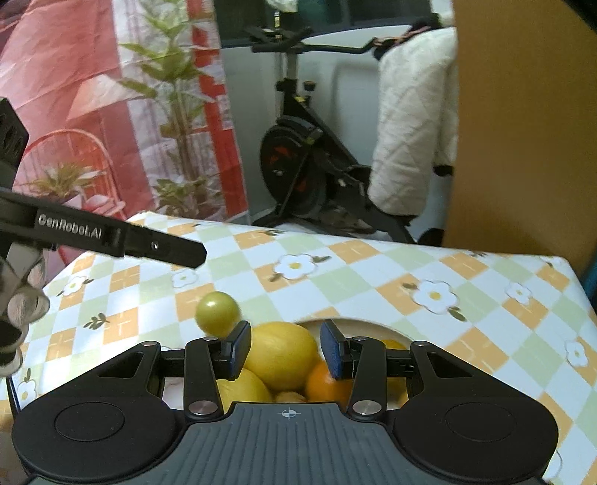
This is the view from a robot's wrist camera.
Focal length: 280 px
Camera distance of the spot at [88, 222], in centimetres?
11.0 centimetres or so.

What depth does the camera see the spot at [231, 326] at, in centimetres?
It's roughly 25.7 centimetres from the lens.

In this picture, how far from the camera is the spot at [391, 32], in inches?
Roughly 29.5 inches.

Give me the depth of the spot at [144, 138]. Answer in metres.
It's 0.807 metres away.

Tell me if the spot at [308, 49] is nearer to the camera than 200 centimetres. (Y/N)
Y.

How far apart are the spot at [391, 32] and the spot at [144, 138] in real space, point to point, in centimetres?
~101.6 centimetres

